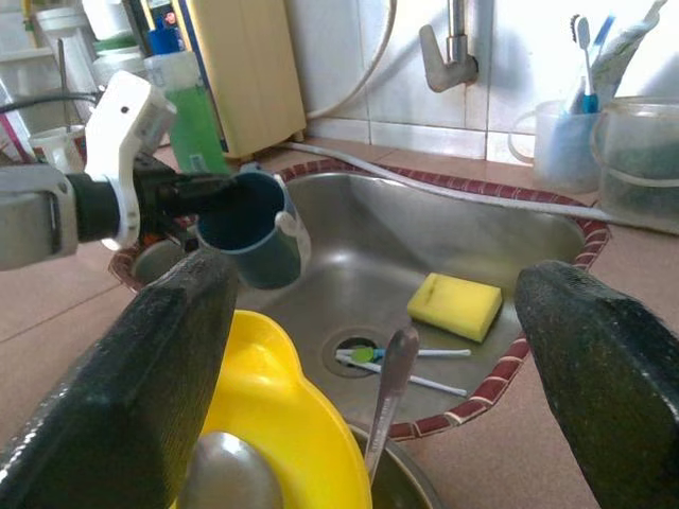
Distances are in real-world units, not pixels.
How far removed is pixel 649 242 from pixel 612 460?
33.6 centimetres

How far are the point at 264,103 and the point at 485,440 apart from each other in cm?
55.8

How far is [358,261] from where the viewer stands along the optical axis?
2.088ft

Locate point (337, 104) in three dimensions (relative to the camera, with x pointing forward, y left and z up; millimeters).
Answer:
(664, 4, 223)

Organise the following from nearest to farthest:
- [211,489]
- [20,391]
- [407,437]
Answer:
[211,489], [407,437], [20,391]

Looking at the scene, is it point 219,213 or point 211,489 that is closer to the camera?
point 211,489

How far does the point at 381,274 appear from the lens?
2.016ft

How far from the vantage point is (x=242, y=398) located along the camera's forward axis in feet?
0.585

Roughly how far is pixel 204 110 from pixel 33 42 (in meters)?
0.679

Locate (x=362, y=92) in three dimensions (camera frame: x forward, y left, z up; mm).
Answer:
(632, -32, 230)

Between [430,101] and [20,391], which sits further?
[430,101]

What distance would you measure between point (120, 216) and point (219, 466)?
185 millimetres

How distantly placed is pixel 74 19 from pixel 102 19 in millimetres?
181

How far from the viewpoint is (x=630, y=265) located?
0.313 meters

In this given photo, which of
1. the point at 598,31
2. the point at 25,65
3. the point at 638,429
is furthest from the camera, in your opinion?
the point at 25,65

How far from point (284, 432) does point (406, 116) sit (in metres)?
0.513

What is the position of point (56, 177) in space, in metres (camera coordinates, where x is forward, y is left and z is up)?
(0.258, 0.174, 0.042)

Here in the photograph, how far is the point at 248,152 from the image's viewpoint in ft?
2.062

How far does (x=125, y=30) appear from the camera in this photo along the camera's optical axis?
753mm

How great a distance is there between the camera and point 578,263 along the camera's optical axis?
327mm

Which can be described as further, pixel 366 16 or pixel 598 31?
pixel 366 16

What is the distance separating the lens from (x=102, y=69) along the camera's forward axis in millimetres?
776

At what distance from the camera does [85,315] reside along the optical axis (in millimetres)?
360
